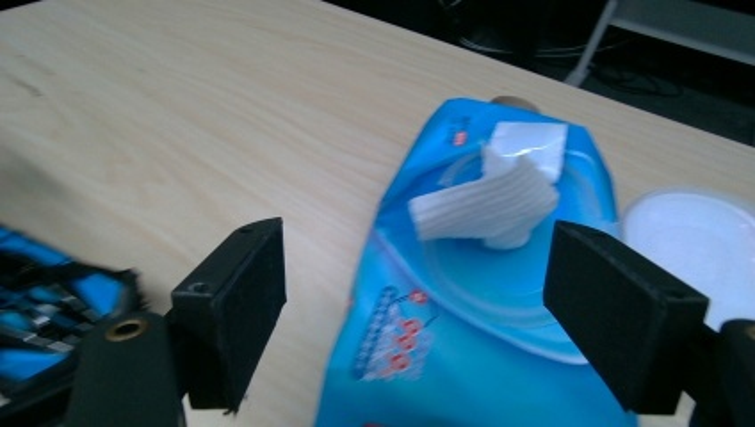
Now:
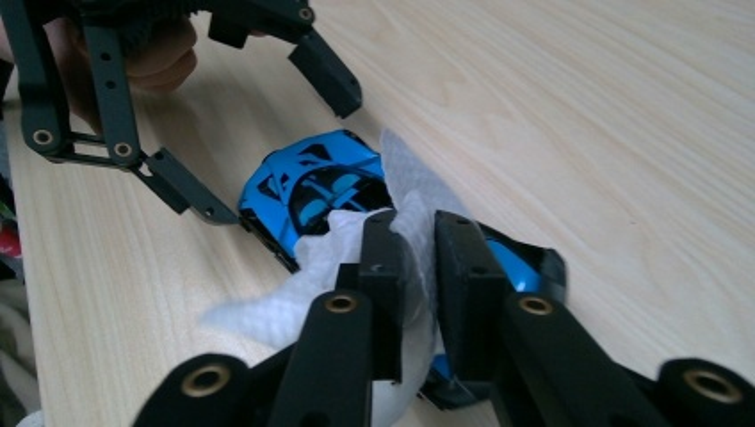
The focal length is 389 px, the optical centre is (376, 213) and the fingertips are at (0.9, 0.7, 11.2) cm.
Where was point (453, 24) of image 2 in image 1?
[127, 116]
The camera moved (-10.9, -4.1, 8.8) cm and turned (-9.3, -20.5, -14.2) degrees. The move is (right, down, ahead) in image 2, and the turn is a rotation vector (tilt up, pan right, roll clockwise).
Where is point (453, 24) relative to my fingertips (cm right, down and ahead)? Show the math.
Match in image 1: (127, 116)
Lens distortion: small
Corrected for the turn = (127, 116) rotated by (9.3, 20.5, 14.2) degrees = (317, 25)
Parallax in x = 317 − 453 = -136 px
Pixels from centre = 317 − 376 = -59 px
Depth = (focal length × move right − pixels from centre × move ahead) ÷ parallax = (389 × (-10.9) − (-59) × 8.8) ÷ (-136) = (-4240.1 − (-519.2)) ÷ (-136) = -3720.9 ÷ (-136) = 27.4 cm
Right of the camera ≈ 5.4 cm
Down from the camera ≈ -13.5 cm
From the fingertips = (right, down, depth) − fingertips = (5.4, -13.5, 27.4) − (0.9, 0.7, 11.2) = (4.5, -14.2, 16.2) cm
Would the fingertips close on that exact spot? no
